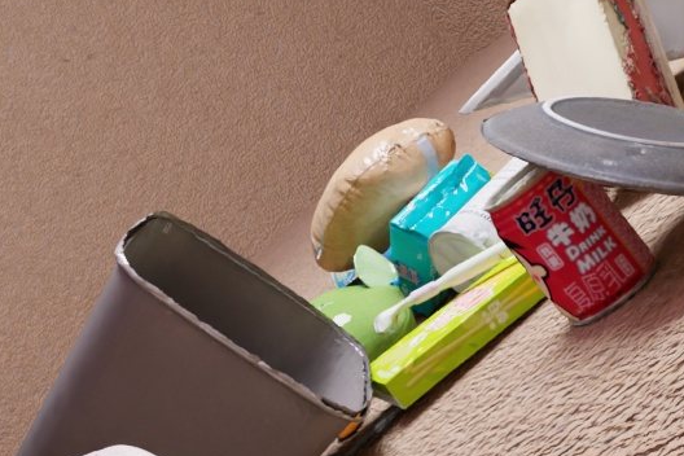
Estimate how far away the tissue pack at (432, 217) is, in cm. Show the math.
Opposite edges: (474, 159), (415, 312)
Actual size across the view: about 14.3 cm
Size in the image = sqrt((474 - 415)^2 + (312 - 159)^2) = 164 px
Focal length: about 1190 px
Depth = focal length * actual size / size in the image = 1190 * 14.3 / 164 = 103.8 cm
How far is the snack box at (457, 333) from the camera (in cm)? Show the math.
Opposite edges: (375, 396), (529, 275)
Actual size across the view: about 14.3 cm
Size in the image = sqrt((529 - 375)^2 + (396 - 275)^2) = 196 px
Depth = focal length * actual size / size in the image = 1190 * 14.3 / 196 = 86.8 cm
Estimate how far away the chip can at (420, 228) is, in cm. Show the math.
Opposite edges: (337, 287), (472, 156)
Actual size across the view: about 19.3 cm
Size in the image = sqrt((472 - 337)^2 + (287 - 156)^2) = 188 px
Depth = focal length * actual size / size in the image = 1190 * 19.3 / 188 = 122.2 cm
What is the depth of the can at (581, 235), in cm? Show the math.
Opposite edges: (517, 172), (623, 302)
Actual size across the view: about 10.3 cm
Size in the image = sqrt((623 - 517)^2 + (302 - 172)^2) = 168 px
Depth = focal length * actual size / size in the image = 1190 * 10.3 / 168 = 73.0 cm
